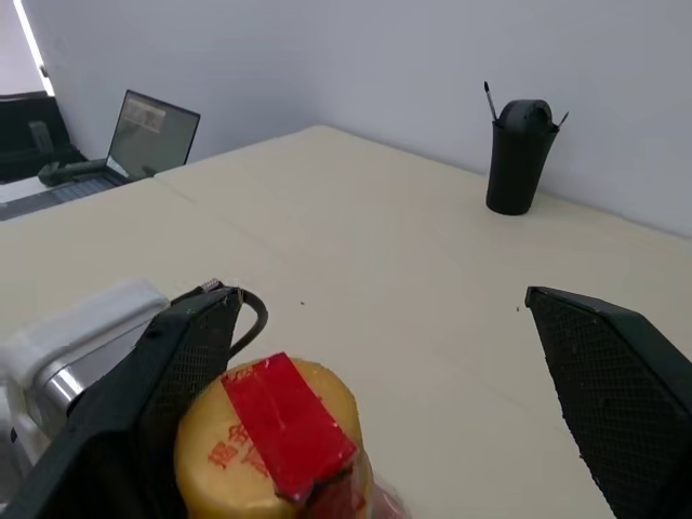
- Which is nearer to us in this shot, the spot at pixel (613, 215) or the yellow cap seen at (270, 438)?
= yellow cap seen at (270, 438)
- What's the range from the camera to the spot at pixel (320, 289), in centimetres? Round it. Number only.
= 45
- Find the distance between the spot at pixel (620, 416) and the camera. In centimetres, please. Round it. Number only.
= 7
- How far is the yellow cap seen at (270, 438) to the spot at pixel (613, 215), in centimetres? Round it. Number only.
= 64
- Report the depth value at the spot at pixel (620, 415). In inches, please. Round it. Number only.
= 3
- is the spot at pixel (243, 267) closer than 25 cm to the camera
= no
